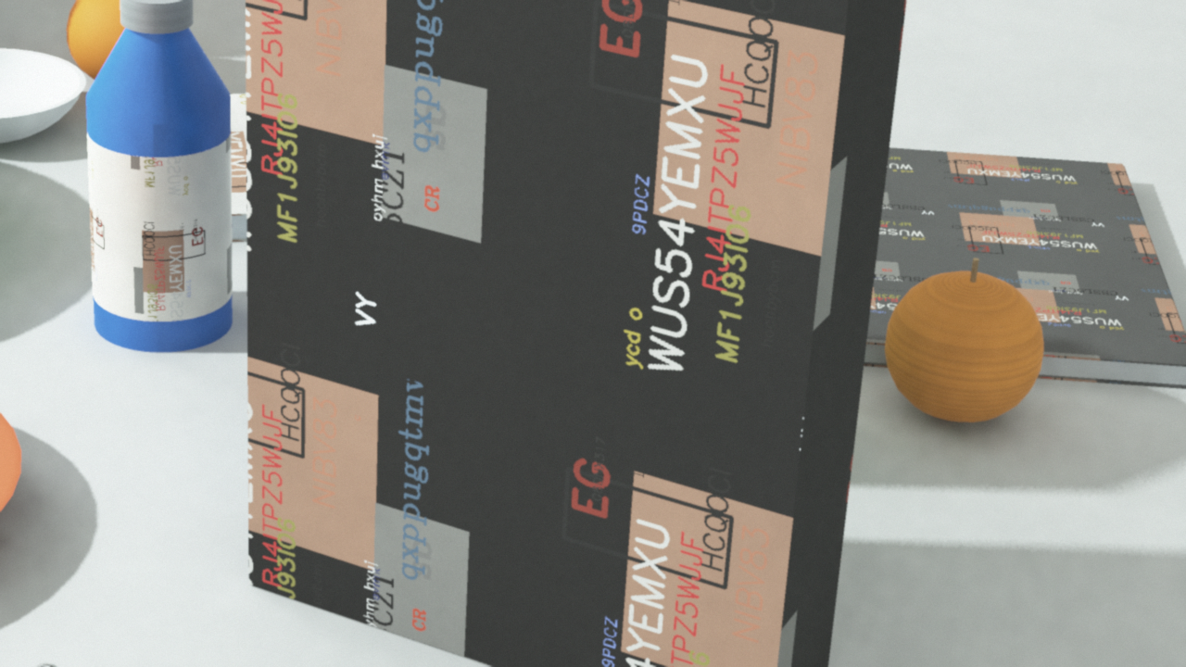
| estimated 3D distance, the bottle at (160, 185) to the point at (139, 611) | 0.218 m |
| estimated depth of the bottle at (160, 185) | 1.055 m |
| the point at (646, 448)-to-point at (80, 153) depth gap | 0.454 m |
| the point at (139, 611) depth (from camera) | 0.910 m |
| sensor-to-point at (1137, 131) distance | 1.389 m |
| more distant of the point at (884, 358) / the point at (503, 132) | the point at (884, 358) |
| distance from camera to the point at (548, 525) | 0.855 m |
